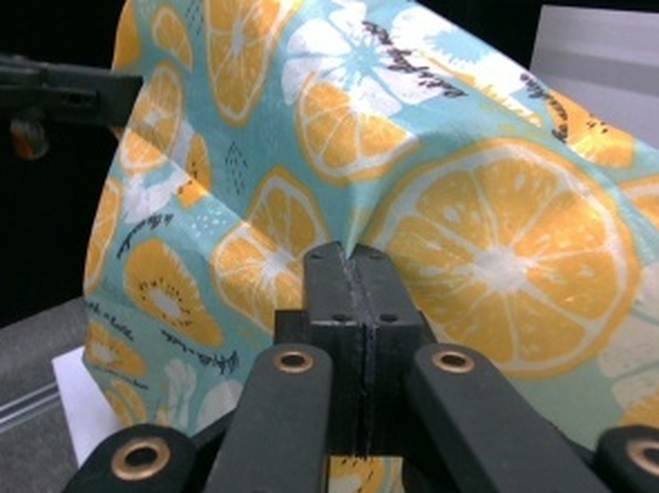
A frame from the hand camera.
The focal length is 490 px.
Please tell me the depth of pixel (378,436) as seen from the camera. (Unit: mm) 84
Please report the distance between the lens and pixel (79,404). (Unit: mm) 349
Which sits closer to the camera, pixel (295,411) or pixel (59,277), in this frame? pixel (295,411)
For this image, determine the depth of pixel (521,18). (Unit: mm) 1283
please estimate depth for pixel (626,54)
(Unit: mm) 1355
Could you estimate how far pixel (52,219) is from the camera, in mm? 1130
How much is the distance from pixel (295,411) to pixel (52,219), in mm? 1263
